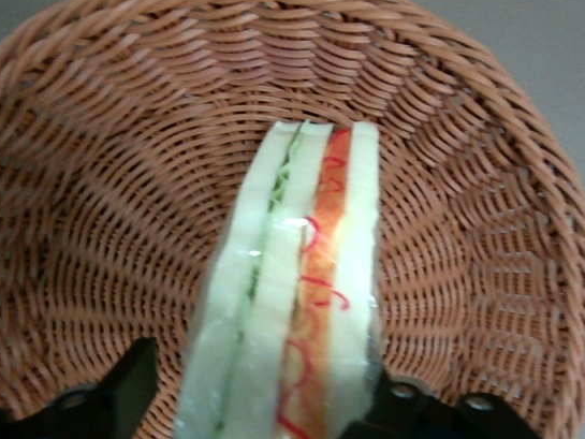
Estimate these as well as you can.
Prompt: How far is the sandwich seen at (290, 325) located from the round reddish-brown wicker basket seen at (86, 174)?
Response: About 128 millimetres

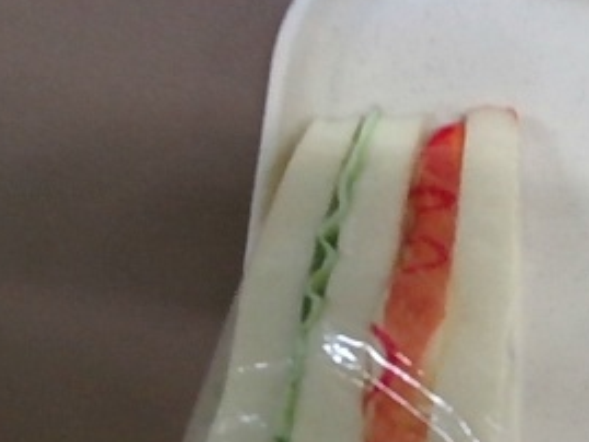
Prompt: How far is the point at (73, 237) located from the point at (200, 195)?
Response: About 34 millimetres

